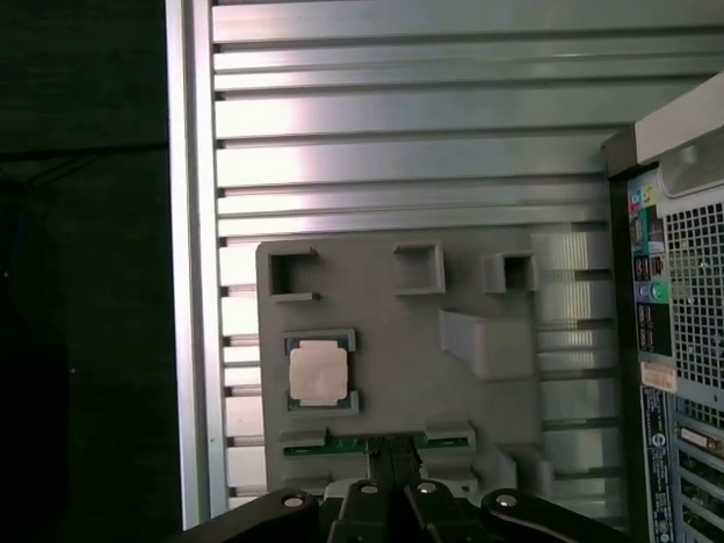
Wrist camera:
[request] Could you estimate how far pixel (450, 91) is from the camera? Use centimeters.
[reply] 37.5 centimeters
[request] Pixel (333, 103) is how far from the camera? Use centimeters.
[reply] 37.4 centimeters
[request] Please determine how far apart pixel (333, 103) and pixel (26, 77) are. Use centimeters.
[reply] 127.2 centimeters
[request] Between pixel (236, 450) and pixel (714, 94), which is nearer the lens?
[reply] Pixel (714, 94)
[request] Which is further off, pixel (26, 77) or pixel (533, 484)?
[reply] Pixel (26, 77)
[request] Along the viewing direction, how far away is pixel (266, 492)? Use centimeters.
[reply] 35.7 centimeters
